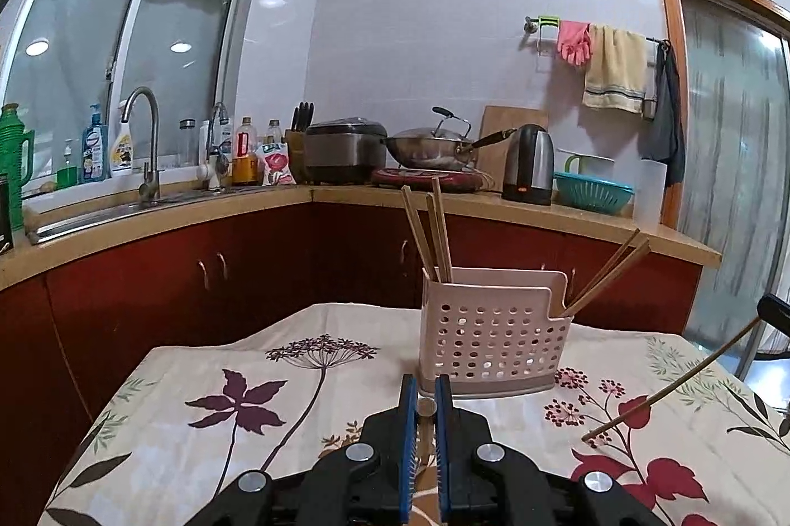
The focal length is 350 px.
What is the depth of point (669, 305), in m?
0.697
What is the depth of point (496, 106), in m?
1.171
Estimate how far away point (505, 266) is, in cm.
81.5
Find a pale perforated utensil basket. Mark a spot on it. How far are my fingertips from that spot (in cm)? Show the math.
Where the fingertips would meet: at (426, 391), depth ~ 13.1 cm
Pale perforated utensil basket: at (489, 332), depth ~ 37.6 cm
Ahead = object depth - fingertip depth = 37.6 - 13.1 = 24.5 cm
Right of the fingertips ~ 6.9 cm
Down from the fingertips ~ -0.1 cm
Straight-line distance = sqrt(ahead**2 + right**2 + down**2) = sqrt(24.5**2 + 6.9**2 + (-0.1)**2) = 25.5 cm
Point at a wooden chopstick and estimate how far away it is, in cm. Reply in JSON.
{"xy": [418, 231], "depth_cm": 33.1}
